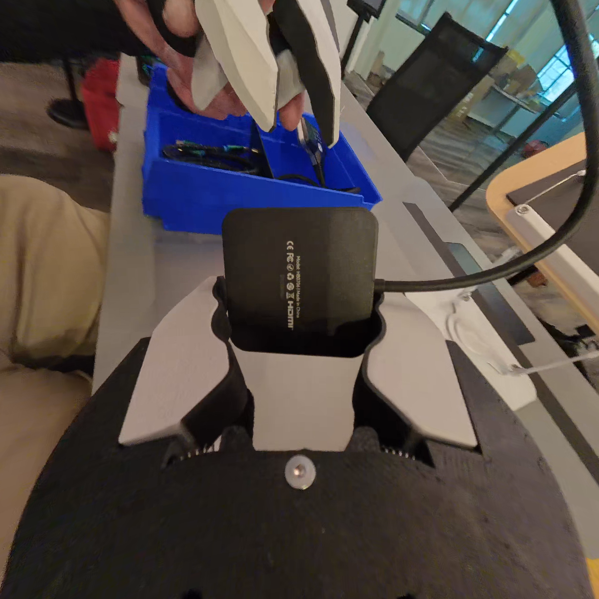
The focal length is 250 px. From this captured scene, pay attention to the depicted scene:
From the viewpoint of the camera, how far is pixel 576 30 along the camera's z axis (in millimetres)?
71

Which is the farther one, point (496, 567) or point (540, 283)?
point (540, 283)

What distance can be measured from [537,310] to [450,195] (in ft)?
4.796

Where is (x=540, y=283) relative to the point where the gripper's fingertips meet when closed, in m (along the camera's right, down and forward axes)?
(2.131, -0.134, 2.079)

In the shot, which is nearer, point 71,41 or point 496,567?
point 496,567

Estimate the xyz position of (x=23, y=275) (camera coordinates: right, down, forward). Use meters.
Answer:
(-0.281, -0.025, 0.256)

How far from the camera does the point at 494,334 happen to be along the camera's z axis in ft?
1.449

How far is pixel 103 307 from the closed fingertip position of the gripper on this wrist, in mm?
214

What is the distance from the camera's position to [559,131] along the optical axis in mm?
4828

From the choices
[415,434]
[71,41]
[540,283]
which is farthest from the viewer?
[540,283]

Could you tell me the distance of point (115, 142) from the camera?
4.157 feet

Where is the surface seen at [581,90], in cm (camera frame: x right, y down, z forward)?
(8.3, -6.2, 7.4)

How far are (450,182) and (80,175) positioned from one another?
135.38 inches

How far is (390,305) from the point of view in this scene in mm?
104

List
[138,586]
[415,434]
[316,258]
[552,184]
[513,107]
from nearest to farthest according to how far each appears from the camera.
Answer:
[138,586] < [415,434] < [316,258] < [552,184] < [513,107]

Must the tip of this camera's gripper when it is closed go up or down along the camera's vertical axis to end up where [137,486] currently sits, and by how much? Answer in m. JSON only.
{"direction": "down", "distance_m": 0.048}

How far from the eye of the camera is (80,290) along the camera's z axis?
0.288 meters

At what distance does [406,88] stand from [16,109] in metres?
1.884

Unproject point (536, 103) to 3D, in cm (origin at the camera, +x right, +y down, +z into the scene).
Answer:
(425.9, -352.0, 451.1)

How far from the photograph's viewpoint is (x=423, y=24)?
4037 millimetres

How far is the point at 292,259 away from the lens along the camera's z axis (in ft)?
0.329

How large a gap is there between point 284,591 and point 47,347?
36.5 centimetres

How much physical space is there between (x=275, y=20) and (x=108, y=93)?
1592 mm

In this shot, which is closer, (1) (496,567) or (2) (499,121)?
(1) (496,567)

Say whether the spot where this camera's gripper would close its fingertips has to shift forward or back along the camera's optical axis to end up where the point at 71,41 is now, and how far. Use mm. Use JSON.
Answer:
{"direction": "forward", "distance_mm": 52}

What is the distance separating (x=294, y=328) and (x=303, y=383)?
185 mm

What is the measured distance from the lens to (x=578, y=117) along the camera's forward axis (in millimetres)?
4495
